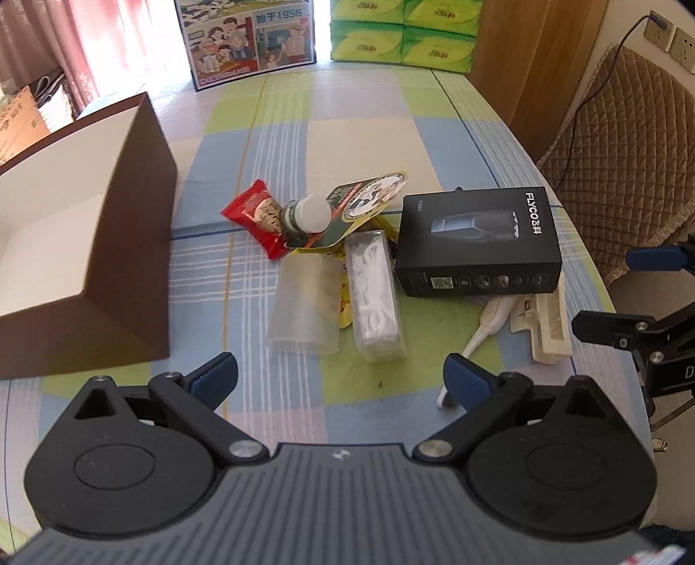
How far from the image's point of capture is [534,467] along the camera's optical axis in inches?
1.84

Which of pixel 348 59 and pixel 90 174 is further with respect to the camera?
pixel 348 59

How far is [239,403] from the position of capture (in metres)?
0.218

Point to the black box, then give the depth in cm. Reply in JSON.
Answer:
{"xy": [477, 240], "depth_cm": 21.9}

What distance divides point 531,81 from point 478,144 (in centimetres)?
50.5

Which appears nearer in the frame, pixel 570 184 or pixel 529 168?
pixel 529 168

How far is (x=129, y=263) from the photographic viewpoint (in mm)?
195

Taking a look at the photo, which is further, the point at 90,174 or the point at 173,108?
the point at 173,108

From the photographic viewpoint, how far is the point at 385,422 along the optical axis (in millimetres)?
213

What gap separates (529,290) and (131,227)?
0.306m

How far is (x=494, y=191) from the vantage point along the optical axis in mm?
236

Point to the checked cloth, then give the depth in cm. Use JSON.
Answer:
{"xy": [356, 139], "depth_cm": 37.2}

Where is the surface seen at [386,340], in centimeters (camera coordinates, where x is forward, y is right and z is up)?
(19.6, 2.8, -4.0)

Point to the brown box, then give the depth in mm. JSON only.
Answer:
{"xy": [130, 244], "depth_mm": 201}

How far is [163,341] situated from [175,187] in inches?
7.43

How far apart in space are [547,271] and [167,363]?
11.81 inches

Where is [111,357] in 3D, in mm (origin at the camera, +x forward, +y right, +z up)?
(204, -184, -66)

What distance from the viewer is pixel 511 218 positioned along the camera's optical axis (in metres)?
0.217

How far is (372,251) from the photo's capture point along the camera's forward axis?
22.1 centimetres

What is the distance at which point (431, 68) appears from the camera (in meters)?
0.493
